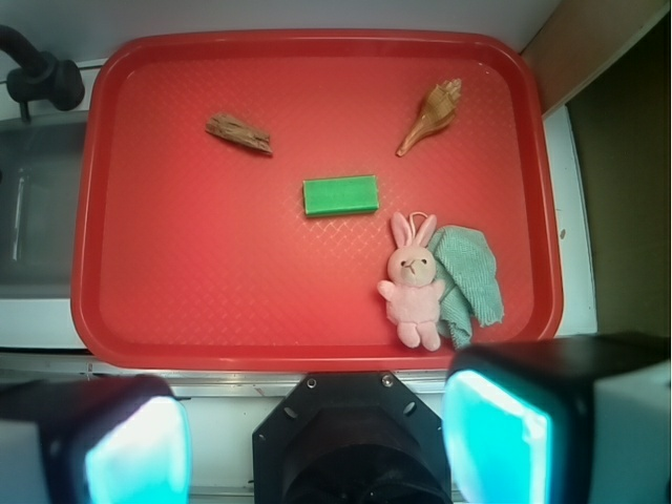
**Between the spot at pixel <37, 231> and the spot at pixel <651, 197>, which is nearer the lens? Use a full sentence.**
Between the spot at pixel <651, 197> and the spot at pixel <37, 231>, the lens is nearest to the spot at pixel <651, 197>.

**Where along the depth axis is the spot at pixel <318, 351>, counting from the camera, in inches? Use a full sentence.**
In camera coordinates, the spot at pixel <318, 351> has a depth of 11.2 in.

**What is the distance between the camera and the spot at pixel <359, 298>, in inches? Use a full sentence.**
From the lens, the spot at pixel <359, 298> is about 11.7 in away.

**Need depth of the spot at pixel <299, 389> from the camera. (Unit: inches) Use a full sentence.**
From the lens, the spot at pixel <299, 389> is about 10.5 in away.

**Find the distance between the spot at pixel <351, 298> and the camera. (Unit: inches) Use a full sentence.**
Measured from the camera, the spot at pixel <351, 298> is 11.7 in away.

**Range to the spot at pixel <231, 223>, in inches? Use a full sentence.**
The camera is separated from the spot at pixel <231, 223> by 11.9 in.

